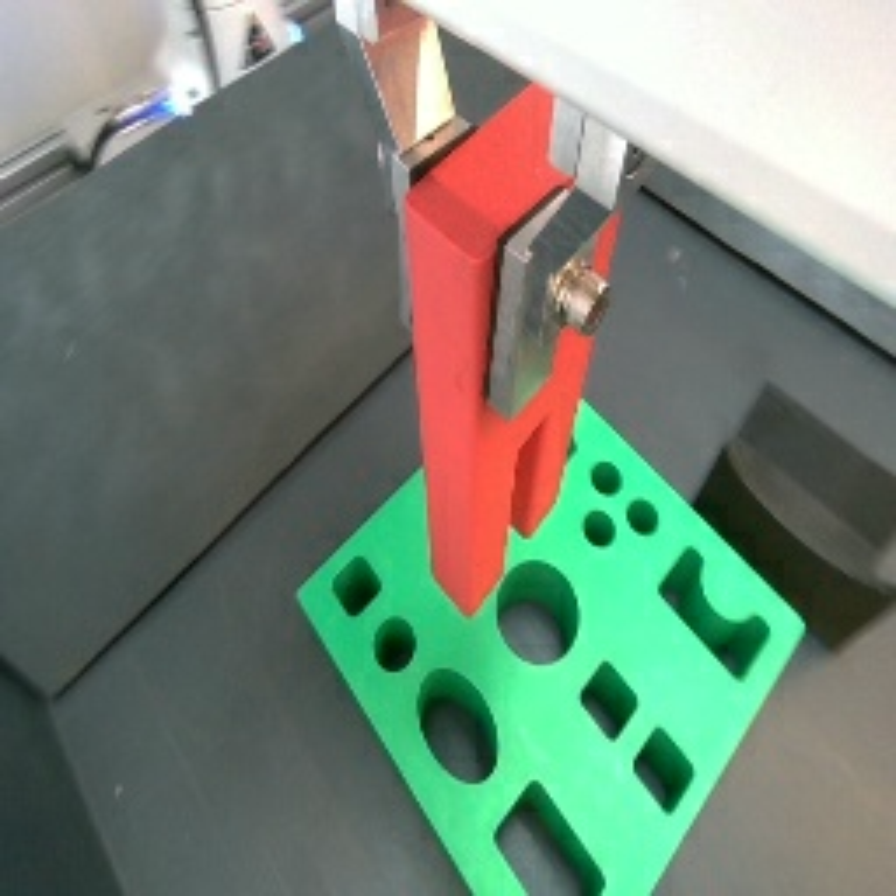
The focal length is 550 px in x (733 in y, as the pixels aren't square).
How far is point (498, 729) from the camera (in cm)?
31.8
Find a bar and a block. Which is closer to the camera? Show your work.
Bar: at (474, 369), depth ≈ 13.7 cm
Block: at (561, 670), depth ≈ 33.1 cm
Comparison: 13.7 < 33.1
Closer to the camera: bar
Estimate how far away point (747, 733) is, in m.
0.359
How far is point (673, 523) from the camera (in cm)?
37.1
